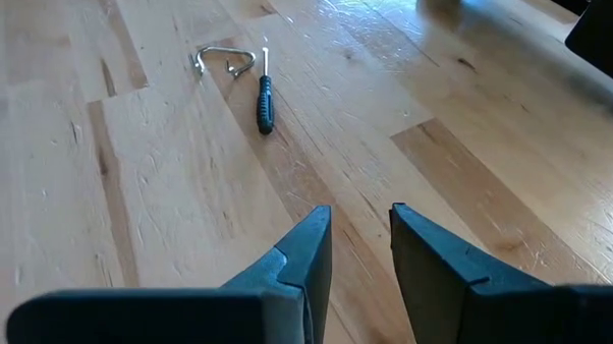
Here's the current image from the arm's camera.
* **wrist cam up-down from the gripper axis to the bent metal hook at pixel <226, 49> (centimetres):** 4.8 up
* **lateral correction for the bent metal hook at pixel <226, 49>:** left
* **fingertips → the small screwdriver at pixel <264, 98> (centimetres):** 15.4
